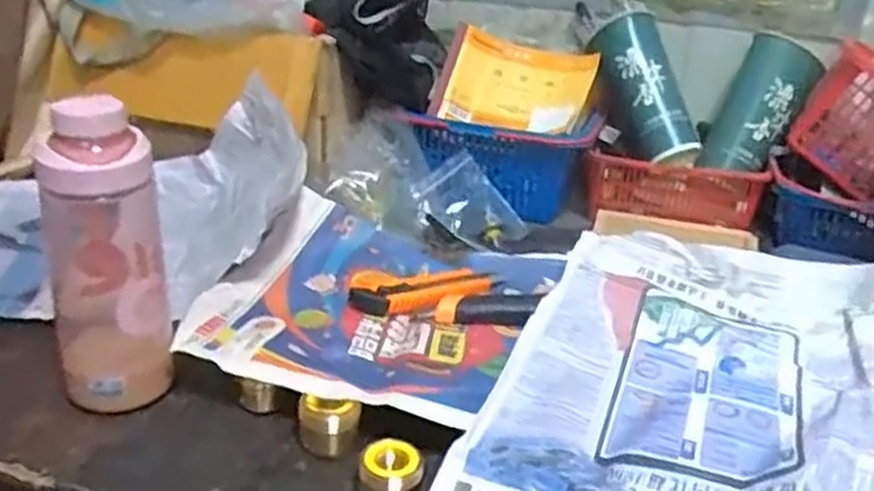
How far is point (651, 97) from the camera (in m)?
0.854
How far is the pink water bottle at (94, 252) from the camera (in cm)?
53.9
